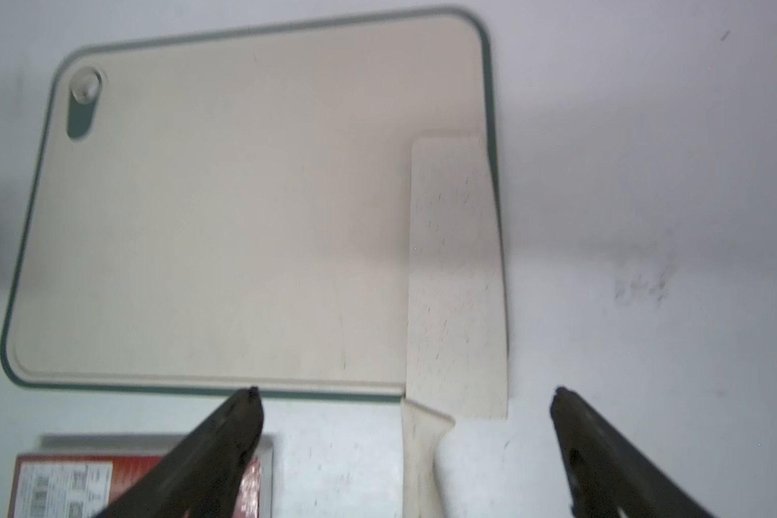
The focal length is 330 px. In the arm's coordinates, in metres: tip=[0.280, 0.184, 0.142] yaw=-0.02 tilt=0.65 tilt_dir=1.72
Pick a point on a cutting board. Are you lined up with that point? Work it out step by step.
Cutting board: pixel (212, 266)
Where the gripper would land if lowered vertically: (423, 335)
Offset right in the image ≈ -0.164 m
Offset up in the image ≈ 0.045 m
Image right, in the arm's axes = (cos(yaw), sin(yaw)) = (cos(-0.02), sin(-0.02)) = (1.000, -0.020)
Image up, in the arm's axes = (-sin(yaw), cos(yaw)) = (0.020, 1.000)
Move = offset right * image right + offset up * image up = -0.164 * (1.000, -0.020) + 0.045 * (0.020, 1.000) = (-0.163, 0.048) m
Target = tip + move = (0.280, 0.184) + (-0.163, 0.048) = (0.117, 0.232) m
Distance to move = sqrt((-0.163)^2 + 0.048^2) = 0.170 m
Lined up (within 0.02 m)? 0.170 >= 0.02, so no
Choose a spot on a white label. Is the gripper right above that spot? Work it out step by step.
White label: pixel (63, 489)
Where the gripper would land if lowered vertically: (423, 335)
Offset right in the image ≈ -0.254 m
Offset up in the image ≈ -0.102 m
Image right, in the arm's axes = (cos(yaw), sin(yaw)) = (cos(-0.02), sin(-0.02)) = (1.000, -0.020)
Image up, in the arm's axes = (-sin(yaw), cos(yaw)) = (0.020, 1.000)
Move = offset right * image right + offset up * image up = -0.254 * (1.000, -0.020) + (-0.102) * (0.020, 1.000) = (-0.256, -0.097) m
Target = tip + move = (0.280, 0.184) + (-0.256, -0.097) = (0.024, 0.087) m
Distance to move = sqrt((-0.256)^2 + (-0.097)^2) = 0.274 m
Lined up (within 0.02 m)? 0.274 >= 0.02, so no
